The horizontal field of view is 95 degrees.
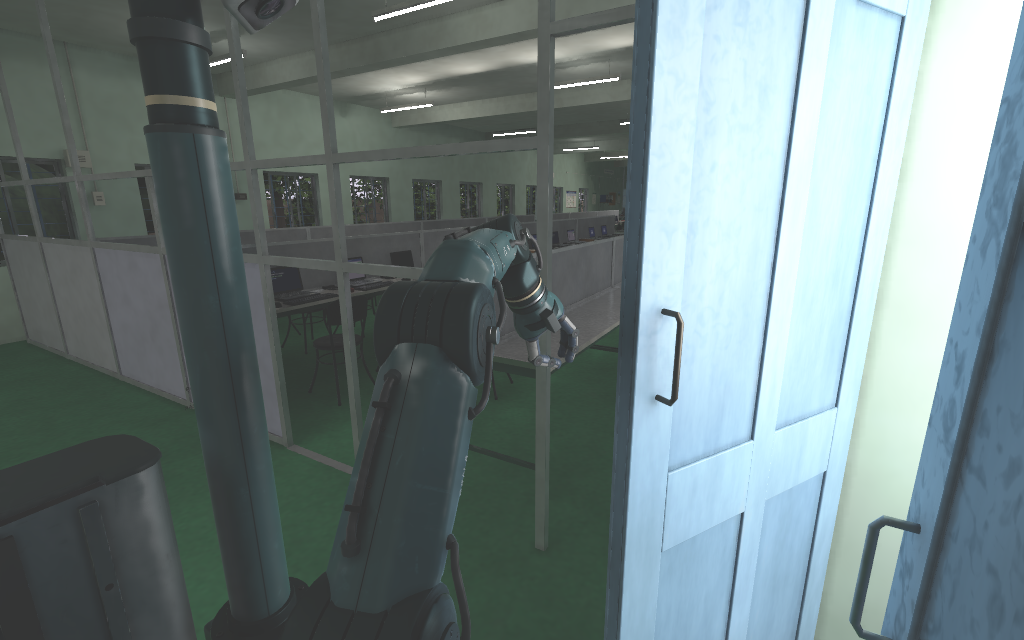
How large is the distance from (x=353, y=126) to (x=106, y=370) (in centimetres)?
644.6

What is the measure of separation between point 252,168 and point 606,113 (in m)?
9.21

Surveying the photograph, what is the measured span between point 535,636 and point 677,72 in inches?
72.43

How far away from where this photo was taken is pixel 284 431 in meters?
3.02

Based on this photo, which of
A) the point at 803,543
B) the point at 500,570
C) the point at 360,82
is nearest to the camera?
the point at 803,543

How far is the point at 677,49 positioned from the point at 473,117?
9.10 meters

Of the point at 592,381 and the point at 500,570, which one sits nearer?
the point at 500,570

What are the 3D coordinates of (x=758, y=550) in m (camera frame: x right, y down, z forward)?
(0.540, 0.505, 1.031)

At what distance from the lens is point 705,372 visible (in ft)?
2.65

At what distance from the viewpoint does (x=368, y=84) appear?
7629 mm

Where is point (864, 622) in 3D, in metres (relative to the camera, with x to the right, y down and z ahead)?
(0.920, 0.789, 1.229)

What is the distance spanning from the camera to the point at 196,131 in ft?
1.13

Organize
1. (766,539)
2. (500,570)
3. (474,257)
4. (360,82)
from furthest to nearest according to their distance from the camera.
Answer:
(360,82) → (500,570) → (766,539) → (474,257)

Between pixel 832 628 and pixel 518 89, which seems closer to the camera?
pixel 832 628

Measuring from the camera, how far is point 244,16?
34.4 cm

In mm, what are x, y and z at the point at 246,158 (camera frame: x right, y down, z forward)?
(-1479, -900, 2623)

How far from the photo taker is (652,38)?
606 mm

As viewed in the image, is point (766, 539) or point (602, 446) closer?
point (766, 539)

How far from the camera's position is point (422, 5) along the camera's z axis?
3904mm

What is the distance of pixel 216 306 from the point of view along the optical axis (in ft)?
1.22

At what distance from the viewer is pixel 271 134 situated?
7793mm

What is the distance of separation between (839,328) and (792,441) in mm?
261

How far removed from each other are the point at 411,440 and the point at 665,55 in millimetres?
583
